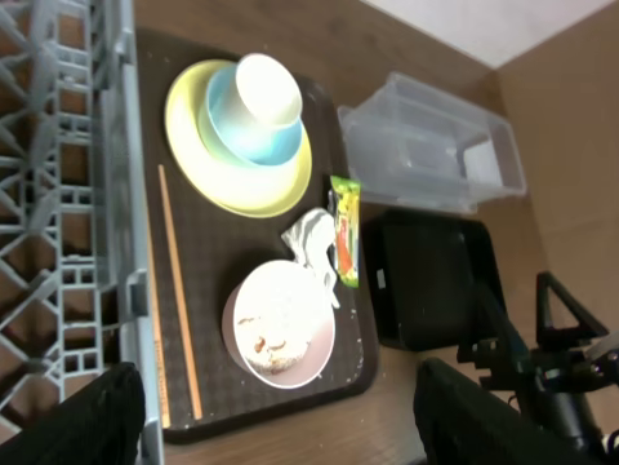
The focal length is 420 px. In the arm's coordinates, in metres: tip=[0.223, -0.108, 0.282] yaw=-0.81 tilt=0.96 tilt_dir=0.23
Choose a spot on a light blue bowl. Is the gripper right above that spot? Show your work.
Light blue bowl: at (228, 146)
Spot straight below the gripper: (49, 374)
Error right in the image: about 0.119 m
Error up in the image: about 0.215 m
Image right, in the arm's axes = (cos(yaw), sin(yaw)) = (cos(-0.81), sin(-0.81)) = (0.689, -0.724)
Image up, in the arm's axes = (-sin(yaw), cos(yaw)) = (0.724, 0.689)
Move = error right * image right + error up * image up = 0.119 * (0.689, -0.724) + 0.215 * (0.724, 0.689) = (0.238, 0.062) m
Goal = tip + move = (0.223, -0.108) + (0.238, 0.062) = (0.461, -0.046) m
Distance to move = sqrt(0.238^2 + 0.062^2) = 0.246 m
Lined up (within 0.02 m)? 0.246 >= 0.02, so no
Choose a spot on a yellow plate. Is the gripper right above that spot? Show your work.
Yellow plate: at (258, 193)
Spot straight below the gripper: (49, 374)
Error right in the image: about 0.180 m
Error up in the image: about 0.195 m
Image right, in the arm's axes = (cos(yaw), sin(yaw)) = (cos(-0.81), sin(-0.81)) = (0.689, -0.724)
Image up, in the arm's axes = (-sin(yaw), cos(yaw)) = (0.724, 0.689)
Move = error right * image right + error up * image up = 0.180 * (0.689, -0.724) + 0.195 * (0.724, 0.689) = (0.265, 0.004) m
Goal = tip + move = (0.223, -0.108) + (0.265, 0.004) = (0.488, -0.104) m
Distance to move = sqrt(0.265^2 + 0.004^2) = 0.265 m
Lined up (within 0.02 m)? 0.265 >= 0.02, so no
